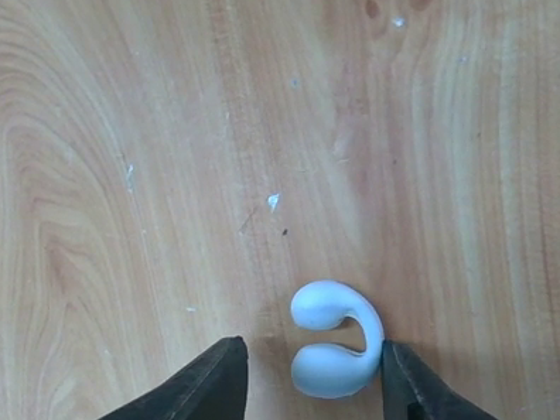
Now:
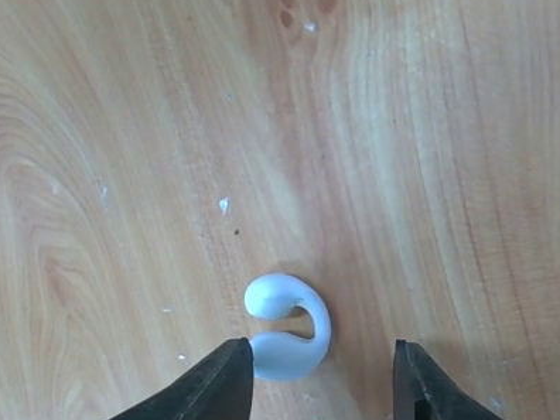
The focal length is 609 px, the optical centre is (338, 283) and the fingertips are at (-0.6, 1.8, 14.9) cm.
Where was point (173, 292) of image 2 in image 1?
[200, 289]
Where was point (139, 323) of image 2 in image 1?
[154, 319]
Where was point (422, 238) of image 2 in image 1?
[492, 261]
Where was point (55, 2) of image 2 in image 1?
out of view
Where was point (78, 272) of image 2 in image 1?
[86, 255]
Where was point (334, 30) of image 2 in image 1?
[424, 29]
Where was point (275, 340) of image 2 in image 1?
[323, 353]
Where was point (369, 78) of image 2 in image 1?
[457, 86]
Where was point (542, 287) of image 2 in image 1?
out of view
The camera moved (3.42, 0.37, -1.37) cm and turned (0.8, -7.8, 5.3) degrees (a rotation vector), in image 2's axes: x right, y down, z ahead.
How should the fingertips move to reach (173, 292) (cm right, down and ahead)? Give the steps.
Same point in image 1: (200, 289)
Lens distortion: small
With the camera's turn undone = (200, 289) rotated by (-0.8, 7.8, -5.3) degrees = (286, 306)
Parallax in x = 286 - 173 = 113 px
Pixels from centre = 286 - 338 = -52 px
Depth = (focal length · move right - pixels from centre · move ahead) / parallax = (609 · 3.42 - (-52) · (-1.37)) / 113 = (2082.78 - 71.24) / 113 = 2011.54 / 113 = 17.8 cm
Right of the camera = (x - centre x) · depth / focal length = (173 - 338) · 17.8 / 609 = -4.8 cm
Down from the camera = (y - centre y) · depth / focal length = (292 - 283) · 17.8 / 609 = 0.3 cm
Offset = (right, down, depth) - fingertips = (-4.8, 0.3, 17.8) - (-0.6, 1.8, 14.9) = (-4.2, -1.5, 2.9) cm
Between the fingers? no
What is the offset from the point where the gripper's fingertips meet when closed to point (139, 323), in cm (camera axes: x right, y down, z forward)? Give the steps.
Same point in image 1: (154, 319)
Lens distortion: small
With the camera's turn undone = (154, 319) rotated by (-0.8, 7.8, -5.3) degrees = (245, 339)
Parallax in x = 245 - 139 = 106 px
Pixels from centre = 245 - 338 = -93 px
Depth = (focal length · move right - pixels from centre · move ahead) / parallax = (609 · 3.42 - (-93) · (-1.37)) / 106 = (2082.78 - 127.41) / 106 = 1955.37 / 106 = 18.4 cm
Right of the camera = (x - centre x) · depth / focal length = (139 - 338) · 18.4 / 609 = -6.0 cm
Down from the camera = (y - centre y) · depth / focal length = (323 - 283) · 18.4 / 609 = 1.2 cm
Offset = (right, down, depth) - fingertips = (-6.0, 1.2, 18.4) - (-0.6, 1.8, 14.9) = (-5.4, -0.6, 3.5) cm
Between the fingers? no
